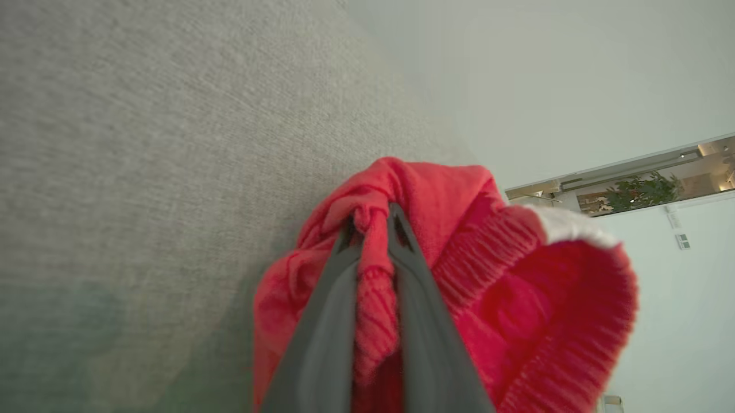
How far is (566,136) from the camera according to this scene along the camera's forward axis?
30.84 inches

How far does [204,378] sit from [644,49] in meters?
0.843

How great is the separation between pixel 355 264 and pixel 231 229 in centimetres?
5.7

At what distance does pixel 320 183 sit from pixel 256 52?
7.2 centimetres

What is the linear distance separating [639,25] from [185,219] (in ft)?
2.552

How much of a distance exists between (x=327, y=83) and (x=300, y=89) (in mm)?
27

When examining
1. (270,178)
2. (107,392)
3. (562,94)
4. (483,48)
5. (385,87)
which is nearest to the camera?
(107,392)

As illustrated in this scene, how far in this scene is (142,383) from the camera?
0.244 feet

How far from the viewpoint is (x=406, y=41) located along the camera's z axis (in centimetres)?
55.4

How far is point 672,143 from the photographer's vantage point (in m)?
0.783

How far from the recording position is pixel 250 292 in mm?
104

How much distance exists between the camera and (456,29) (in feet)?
1.740

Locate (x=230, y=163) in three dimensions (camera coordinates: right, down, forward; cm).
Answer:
(-5.4, -1.3, 11.0)

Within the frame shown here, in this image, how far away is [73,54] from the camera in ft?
0.260

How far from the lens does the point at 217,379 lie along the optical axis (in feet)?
0.291

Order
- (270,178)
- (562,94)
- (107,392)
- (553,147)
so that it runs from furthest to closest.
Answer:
(553,147) → (562,94) → (270,178) → (107,392)

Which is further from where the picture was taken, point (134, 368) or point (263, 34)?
point (263, 34)

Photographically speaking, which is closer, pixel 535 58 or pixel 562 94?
pixel 535 58

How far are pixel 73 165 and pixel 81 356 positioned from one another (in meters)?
0.051

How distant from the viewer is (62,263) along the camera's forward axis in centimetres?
6.8

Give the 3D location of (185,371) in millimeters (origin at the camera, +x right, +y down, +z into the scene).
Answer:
(-55, 54, 83)

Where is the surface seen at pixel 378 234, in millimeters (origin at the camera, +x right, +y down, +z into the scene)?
(3, 11, 82)

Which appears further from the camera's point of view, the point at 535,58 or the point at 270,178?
the point at 535,58
